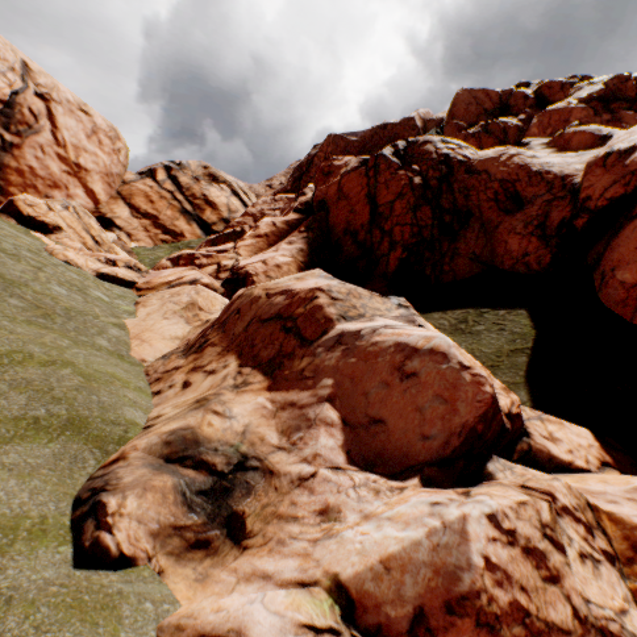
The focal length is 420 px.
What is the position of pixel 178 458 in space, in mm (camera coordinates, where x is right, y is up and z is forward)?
(-3307, -3290, 9702)

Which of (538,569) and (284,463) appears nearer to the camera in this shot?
(538,569)

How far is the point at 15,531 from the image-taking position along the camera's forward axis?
704 centimetres

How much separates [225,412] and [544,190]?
2640 centimetres

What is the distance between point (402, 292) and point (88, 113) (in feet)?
136

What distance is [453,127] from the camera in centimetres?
6002

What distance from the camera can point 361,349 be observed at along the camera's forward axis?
11.6m

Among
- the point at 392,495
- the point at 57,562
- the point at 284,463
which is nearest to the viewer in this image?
the point at 57,562

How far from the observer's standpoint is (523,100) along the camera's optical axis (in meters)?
59.2

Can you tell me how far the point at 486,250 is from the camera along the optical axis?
97.4 ft

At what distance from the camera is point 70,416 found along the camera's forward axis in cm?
1033

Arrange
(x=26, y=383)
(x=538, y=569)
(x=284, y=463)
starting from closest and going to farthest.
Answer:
(x=538, y=569) < (x=284, y=463) < (x=26, y=383)

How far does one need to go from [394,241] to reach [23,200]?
88.6 feet

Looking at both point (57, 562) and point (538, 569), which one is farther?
point (538, 569)

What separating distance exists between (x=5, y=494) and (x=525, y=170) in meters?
32.4

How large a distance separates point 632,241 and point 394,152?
1891cm

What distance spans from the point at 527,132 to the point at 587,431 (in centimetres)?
4682

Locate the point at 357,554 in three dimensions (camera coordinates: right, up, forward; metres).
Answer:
(0.67, -4.17, 7.45)

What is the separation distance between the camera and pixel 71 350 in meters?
13.6

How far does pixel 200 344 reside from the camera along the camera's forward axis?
15.6 meters

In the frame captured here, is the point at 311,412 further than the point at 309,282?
No

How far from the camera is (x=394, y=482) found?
888 cm

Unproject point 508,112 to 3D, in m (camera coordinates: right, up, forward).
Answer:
(26.37, 28.74, 60.38)
